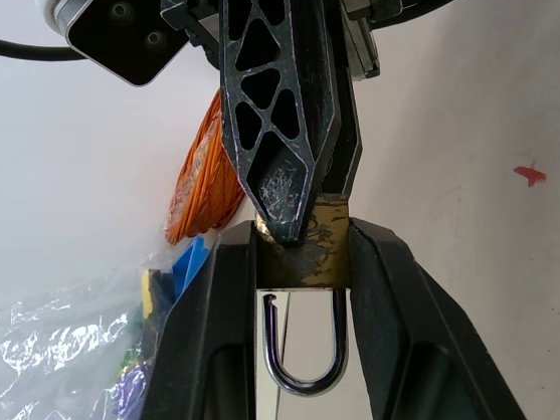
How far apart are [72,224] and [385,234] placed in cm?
63.5

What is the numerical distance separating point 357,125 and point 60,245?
2.006 feet

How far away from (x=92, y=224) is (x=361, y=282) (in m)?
0.63

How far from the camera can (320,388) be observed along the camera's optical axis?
0.307ft

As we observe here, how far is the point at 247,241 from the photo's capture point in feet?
0.26

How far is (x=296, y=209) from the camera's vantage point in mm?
84

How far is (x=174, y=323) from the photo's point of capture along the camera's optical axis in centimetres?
6.4

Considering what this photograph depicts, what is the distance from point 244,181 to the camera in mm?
88

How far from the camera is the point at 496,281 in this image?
0.16 m

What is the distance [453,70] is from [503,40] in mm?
30

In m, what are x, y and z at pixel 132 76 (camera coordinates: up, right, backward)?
(0.053, -0.058, -0.154)

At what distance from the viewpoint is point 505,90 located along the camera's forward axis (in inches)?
7.56

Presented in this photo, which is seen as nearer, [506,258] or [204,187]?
[506,258]

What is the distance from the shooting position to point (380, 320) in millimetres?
70

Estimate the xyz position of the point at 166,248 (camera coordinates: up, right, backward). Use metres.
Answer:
(-0.065, -0.189, -0.651)

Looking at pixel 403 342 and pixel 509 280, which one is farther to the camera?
pixel 509 280

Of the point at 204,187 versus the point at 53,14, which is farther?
the point at 204,187
